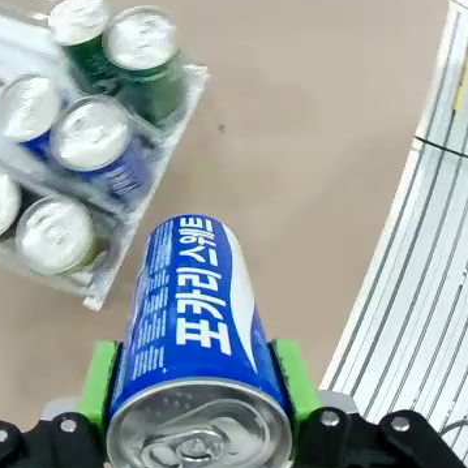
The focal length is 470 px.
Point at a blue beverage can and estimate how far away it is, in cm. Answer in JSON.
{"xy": [198, 429], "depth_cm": 11.0}
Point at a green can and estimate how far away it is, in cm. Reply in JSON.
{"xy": [140, 38], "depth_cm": 31.3}
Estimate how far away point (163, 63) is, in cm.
31.1
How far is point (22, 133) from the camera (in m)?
0.306
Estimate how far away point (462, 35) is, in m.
0.609
